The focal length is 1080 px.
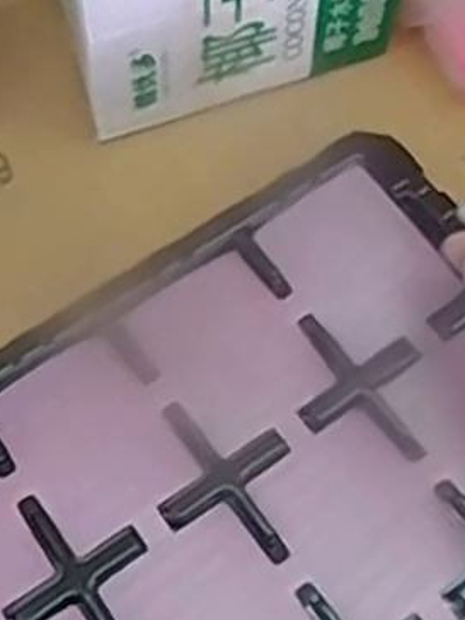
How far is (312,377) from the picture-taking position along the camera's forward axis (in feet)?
1.76

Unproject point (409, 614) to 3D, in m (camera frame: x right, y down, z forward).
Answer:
(0.078, 0.134, 0.490)

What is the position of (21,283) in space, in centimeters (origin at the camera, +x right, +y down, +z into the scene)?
(-11.5, -1.5, 58.6)

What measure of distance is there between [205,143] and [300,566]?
0.25 m

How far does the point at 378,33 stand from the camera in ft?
1.96

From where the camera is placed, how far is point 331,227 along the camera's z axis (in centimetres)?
56.7

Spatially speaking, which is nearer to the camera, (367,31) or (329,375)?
(329,375)

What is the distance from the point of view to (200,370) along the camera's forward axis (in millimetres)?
539

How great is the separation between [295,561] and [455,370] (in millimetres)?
125

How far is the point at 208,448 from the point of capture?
0.52 metres

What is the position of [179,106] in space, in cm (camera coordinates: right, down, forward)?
(-2.9, -11.3, 59.1)

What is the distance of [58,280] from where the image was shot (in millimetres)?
592

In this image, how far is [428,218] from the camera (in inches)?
22.45

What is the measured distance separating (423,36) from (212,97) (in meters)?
0.12

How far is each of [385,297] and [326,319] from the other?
0.03m

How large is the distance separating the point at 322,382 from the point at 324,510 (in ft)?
0.21

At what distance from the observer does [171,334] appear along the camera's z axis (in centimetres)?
54.7

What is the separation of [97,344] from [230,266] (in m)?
0.08

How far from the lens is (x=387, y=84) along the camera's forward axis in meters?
0.63
